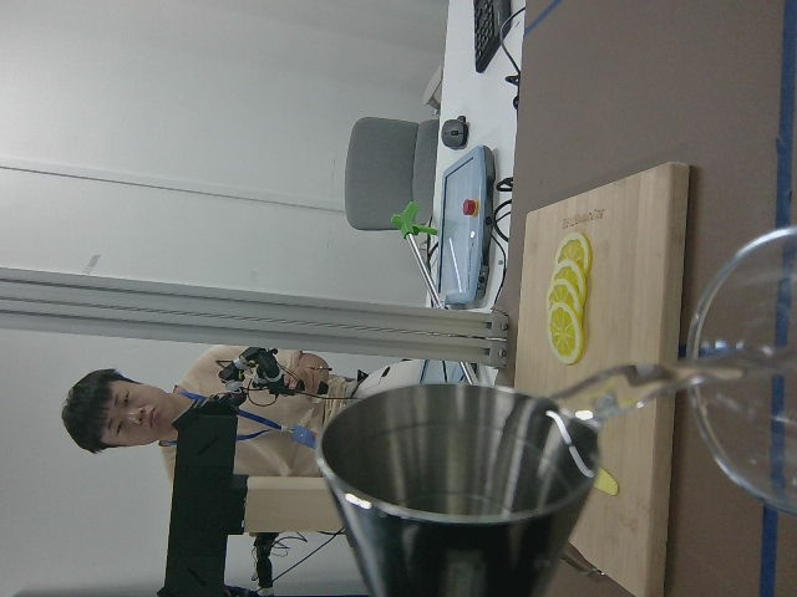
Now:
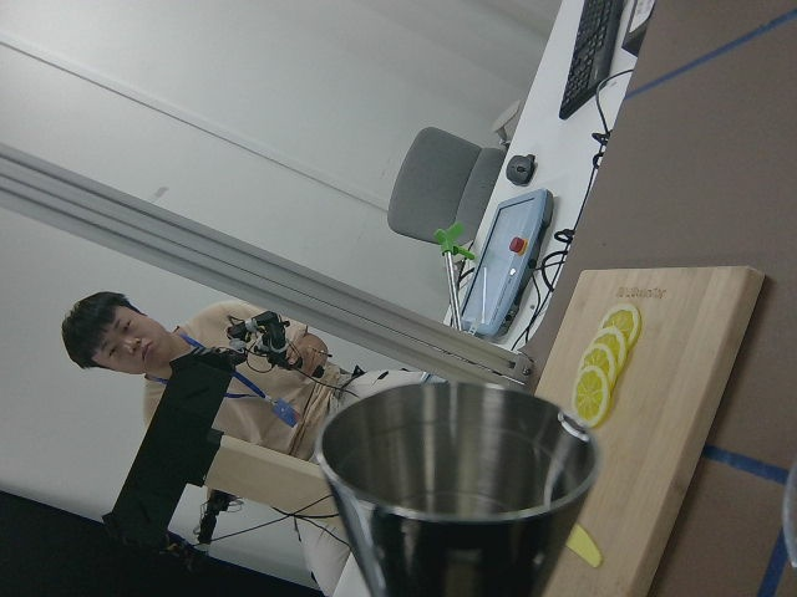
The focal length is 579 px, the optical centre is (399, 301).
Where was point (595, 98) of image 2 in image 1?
[502, 44]
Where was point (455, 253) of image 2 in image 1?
[416, 233]
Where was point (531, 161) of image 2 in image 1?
[462, 122]
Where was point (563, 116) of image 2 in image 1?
[480, 69]
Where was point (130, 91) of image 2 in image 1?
[61, 170]
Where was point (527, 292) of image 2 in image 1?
[492, 250]
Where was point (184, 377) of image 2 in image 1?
[191, 433]
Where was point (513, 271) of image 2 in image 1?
[473, 234]
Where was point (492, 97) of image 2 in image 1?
[415, 72]
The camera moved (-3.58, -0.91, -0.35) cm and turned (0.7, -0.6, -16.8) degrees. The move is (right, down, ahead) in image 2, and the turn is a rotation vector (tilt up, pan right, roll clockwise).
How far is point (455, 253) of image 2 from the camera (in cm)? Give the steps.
In image 1: (416, 233)
Lens distortion: small
With the camera's turn undone = (416, 233) rotated by (-0.7, 0.6, 16.8) degrees = (440, 249)
Shift in x = 440 - 455 = -15 px
Pixels from centre = 440 - 399 = 41 px
Depth = (focal length * move right - pixels from centre * move ahead) / shift = (579 * (-3.58) - 41 * (-0.35)) / (-15) = (-2072.82 - (-14.35)) / (-15) = -2058.47 / (-15) = 137.2 cm
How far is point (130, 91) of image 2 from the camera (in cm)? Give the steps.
In image 1: (61, 170)
Lens distortion: small
With the camera's turn undone = (61, 170) rotated by (-0.7, 0.6, 16.8) degrees = (121, 88)
Shift in x = 121 - 130 = -9 px, too small to triangulate
Depth ≈ 242.5 cm
